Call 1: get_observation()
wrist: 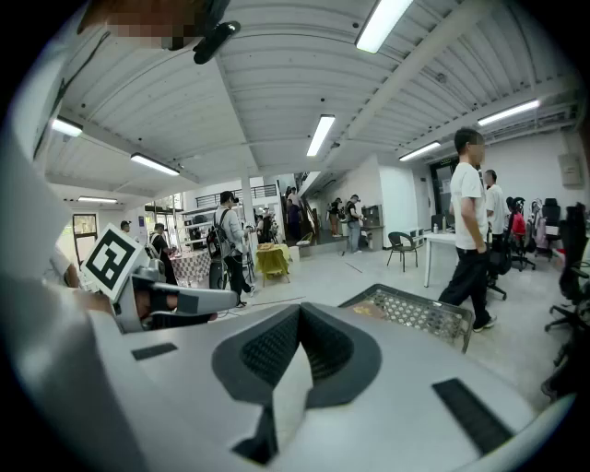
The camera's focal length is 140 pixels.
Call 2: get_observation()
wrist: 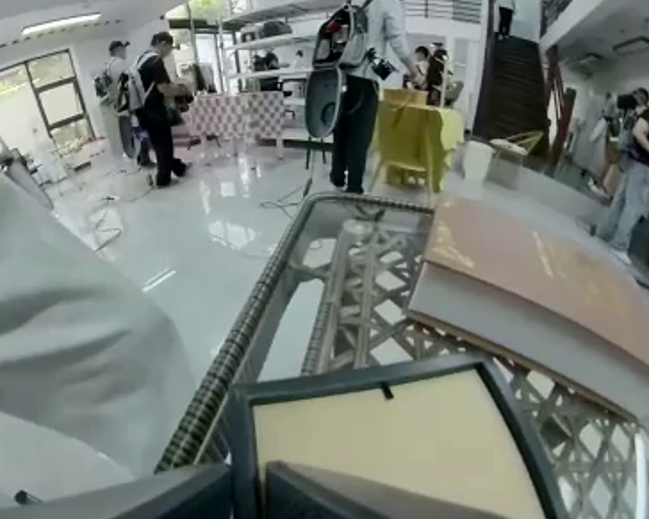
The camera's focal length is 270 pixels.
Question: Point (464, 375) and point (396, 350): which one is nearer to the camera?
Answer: point (464, 375)

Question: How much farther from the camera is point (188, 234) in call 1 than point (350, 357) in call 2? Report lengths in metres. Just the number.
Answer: 3.11

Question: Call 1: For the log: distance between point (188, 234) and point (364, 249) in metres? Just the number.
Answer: 5.17

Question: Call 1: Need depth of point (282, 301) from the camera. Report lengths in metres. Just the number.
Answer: 1.94

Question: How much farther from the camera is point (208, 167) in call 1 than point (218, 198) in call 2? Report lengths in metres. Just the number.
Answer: 0.80

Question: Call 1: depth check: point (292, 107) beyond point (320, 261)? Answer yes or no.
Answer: No.

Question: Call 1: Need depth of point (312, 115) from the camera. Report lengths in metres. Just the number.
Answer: 1.94

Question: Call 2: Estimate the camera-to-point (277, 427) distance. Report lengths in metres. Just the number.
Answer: 0.10

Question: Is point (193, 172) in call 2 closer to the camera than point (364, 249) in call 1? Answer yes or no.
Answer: Yes.

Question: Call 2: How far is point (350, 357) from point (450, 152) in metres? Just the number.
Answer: 2.18

